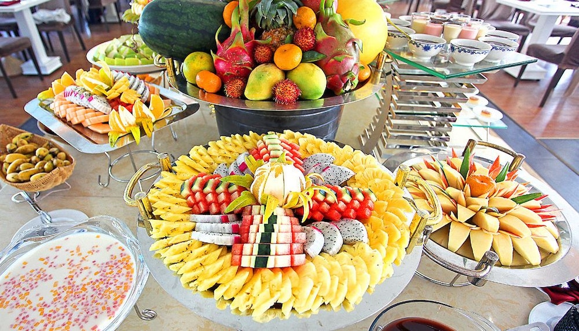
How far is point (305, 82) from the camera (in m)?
0.931
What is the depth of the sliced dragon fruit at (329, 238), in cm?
66.7
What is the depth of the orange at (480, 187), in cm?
87.0
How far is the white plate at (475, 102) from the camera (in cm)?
150.0
